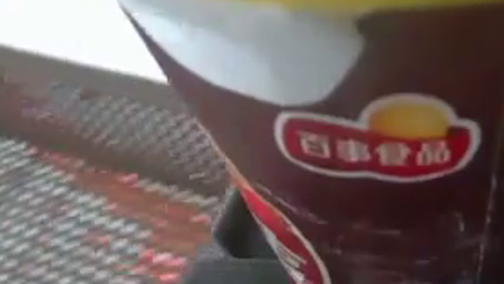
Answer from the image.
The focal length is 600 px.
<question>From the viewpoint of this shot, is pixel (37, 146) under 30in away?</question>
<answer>Yes.</answer>
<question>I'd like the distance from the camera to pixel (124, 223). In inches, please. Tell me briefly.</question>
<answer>Around 16in.</answer>
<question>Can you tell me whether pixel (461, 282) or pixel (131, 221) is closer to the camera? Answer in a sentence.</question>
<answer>The closer one is pixel (461, 282).</answer>
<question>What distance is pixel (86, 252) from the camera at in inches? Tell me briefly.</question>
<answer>Around 16in.</answer>
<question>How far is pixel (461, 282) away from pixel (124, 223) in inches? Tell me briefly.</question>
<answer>Estimated: 14in.</answer>
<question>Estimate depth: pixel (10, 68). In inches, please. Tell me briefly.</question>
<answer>16in, roughly.</answer>
